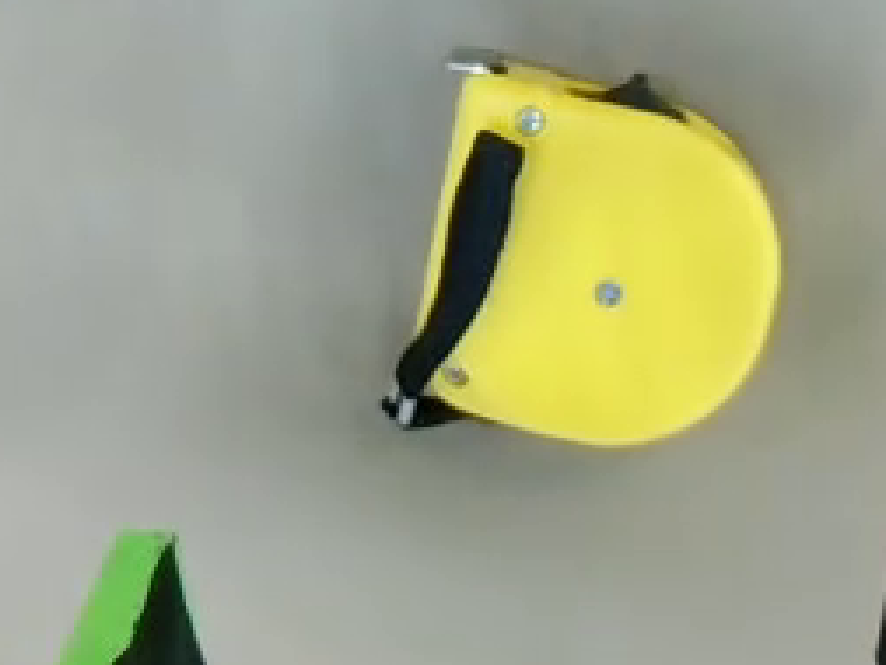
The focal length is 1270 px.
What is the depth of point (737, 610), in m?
0.238
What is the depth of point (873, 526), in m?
0.232
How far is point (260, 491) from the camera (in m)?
0.239
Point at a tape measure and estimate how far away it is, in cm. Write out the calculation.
Location: (597, 271)
Edge pixels: (432, 238), (779, 284)
Span in pixels = √((779 − 432)² + (284 − 238)²) = 350 px
Real span ≈ 5.6 cm
Distance = focal length × real span ÷ span in pixels = 1270 × 5.6 ÷ 350 = 20.3 cm
